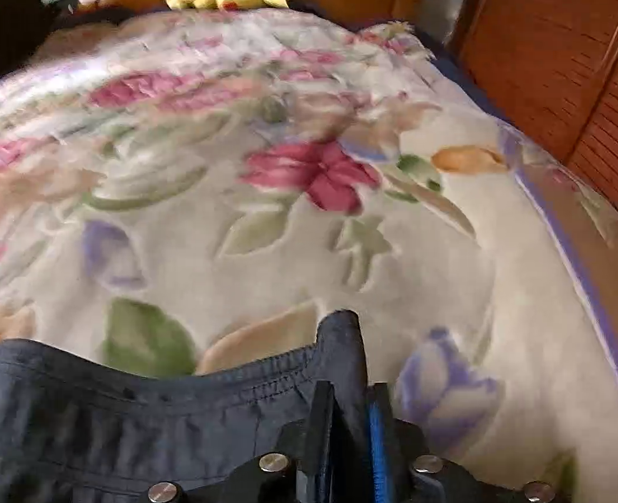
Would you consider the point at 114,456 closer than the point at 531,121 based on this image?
Yes

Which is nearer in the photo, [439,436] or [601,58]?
[439,436]

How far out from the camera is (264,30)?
3.316ft

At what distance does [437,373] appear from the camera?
24.5 cm

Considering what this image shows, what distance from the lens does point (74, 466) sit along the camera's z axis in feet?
0.526

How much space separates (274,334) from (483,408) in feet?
0.523

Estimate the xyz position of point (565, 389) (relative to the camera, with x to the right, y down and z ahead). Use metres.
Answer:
(0.205, 0.107, 0.231)

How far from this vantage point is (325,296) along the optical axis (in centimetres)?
28.4

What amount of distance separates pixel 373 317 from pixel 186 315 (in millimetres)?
140

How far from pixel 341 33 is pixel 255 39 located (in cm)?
28.3

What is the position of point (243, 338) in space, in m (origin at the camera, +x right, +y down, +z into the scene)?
(-0.046, 0.059, 0.249)

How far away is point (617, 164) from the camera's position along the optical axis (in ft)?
1.686

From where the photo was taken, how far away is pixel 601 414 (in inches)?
8.40

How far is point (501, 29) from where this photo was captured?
87.3cm

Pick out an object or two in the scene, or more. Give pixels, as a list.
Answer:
- garment (32, 429)

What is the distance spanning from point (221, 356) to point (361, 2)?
1472mm

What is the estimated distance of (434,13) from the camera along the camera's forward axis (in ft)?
4.240

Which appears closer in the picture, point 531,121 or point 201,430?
point 201,430
